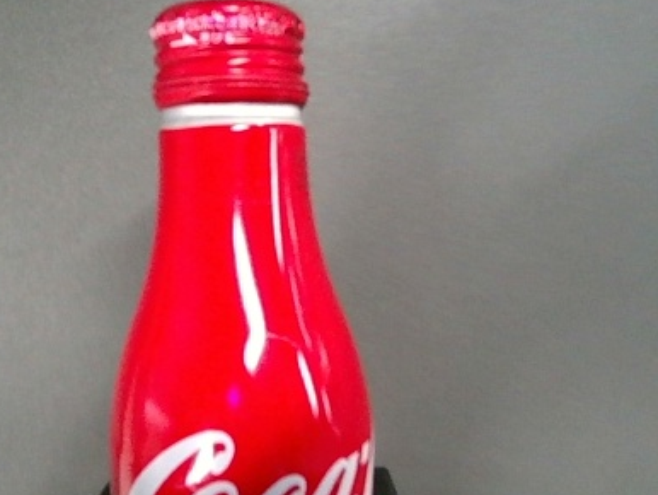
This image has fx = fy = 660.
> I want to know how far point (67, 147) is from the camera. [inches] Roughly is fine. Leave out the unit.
8
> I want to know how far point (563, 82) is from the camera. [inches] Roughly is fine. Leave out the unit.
10
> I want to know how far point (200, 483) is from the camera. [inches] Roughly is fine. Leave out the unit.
4
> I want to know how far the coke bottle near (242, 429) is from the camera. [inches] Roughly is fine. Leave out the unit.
4
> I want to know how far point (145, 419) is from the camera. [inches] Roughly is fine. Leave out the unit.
4
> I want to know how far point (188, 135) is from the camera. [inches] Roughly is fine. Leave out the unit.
4
